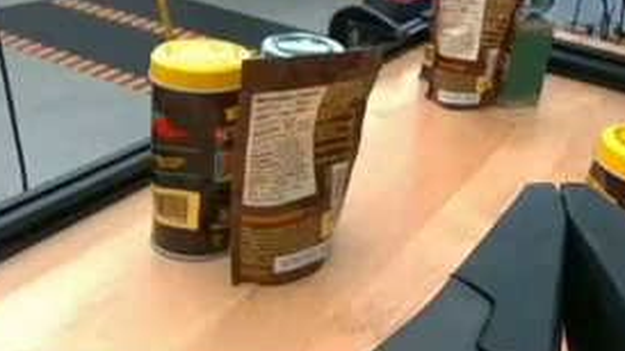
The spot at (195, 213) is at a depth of forty centimetres.
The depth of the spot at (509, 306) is seven centimetres.
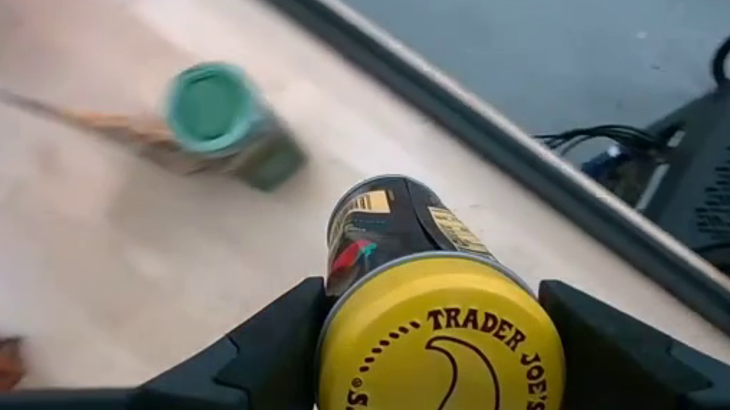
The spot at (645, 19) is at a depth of one hundred sixteen centimetres.
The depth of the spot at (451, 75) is one hundred twenty centimetres.
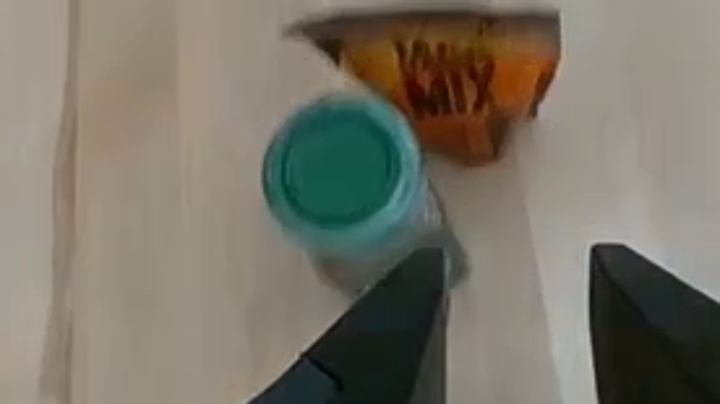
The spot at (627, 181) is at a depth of thirty-two centimetres.
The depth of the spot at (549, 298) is thirty-two centimetres.
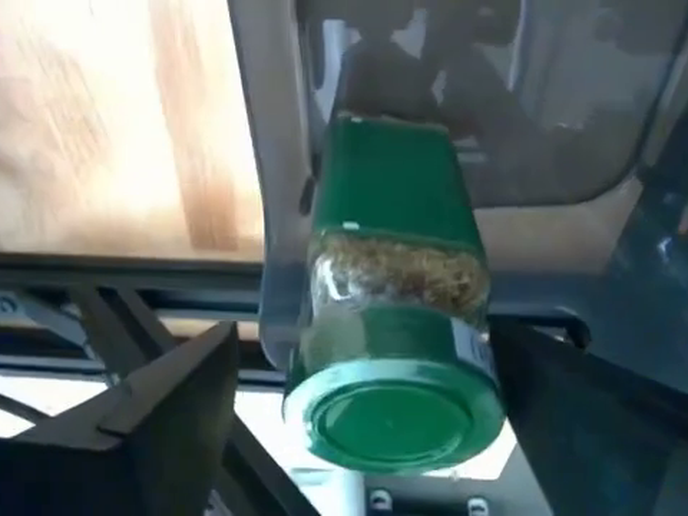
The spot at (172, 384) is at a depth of seven centimetres.
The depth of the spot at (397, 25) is fifteen centimetres.
